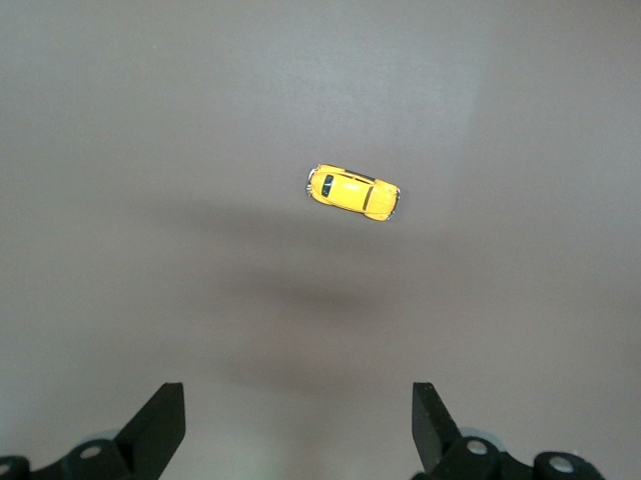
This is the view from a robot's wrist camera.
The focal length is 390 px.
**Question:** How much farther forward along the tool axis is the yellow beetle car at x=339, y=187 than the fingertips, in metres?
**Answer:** About 0.296 m, forward only.

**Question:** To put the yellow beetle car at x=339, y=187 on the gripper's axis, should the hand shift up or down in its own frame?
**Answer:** It's up in the gripper's frame.

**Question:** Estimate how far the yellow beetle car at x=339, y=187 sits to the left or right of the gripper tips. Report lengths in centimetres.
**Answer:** Approximately 2.8 cm right.

